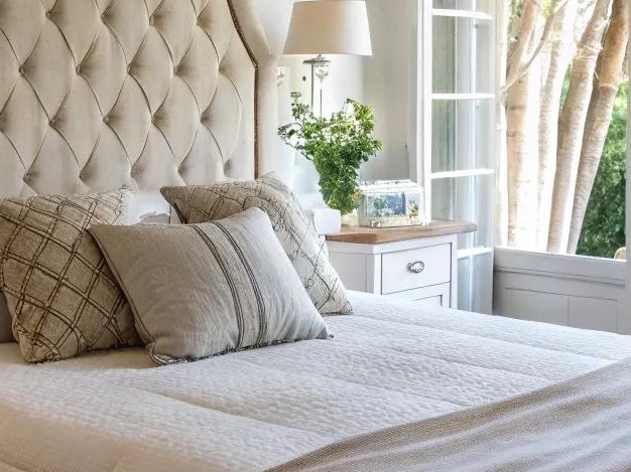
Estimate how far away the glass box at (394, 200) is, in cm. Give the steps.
Endpoints: (358, 204), (423, 204)
Actual size ≈ 23.8 cm
Apparent size = 423 − 358 = 65 px
Focal length ≈ 1190 px
Distance = focal length × actual size ÷ apparent size = 1190 × 23.8 ÷ 65 = 435.7 cm
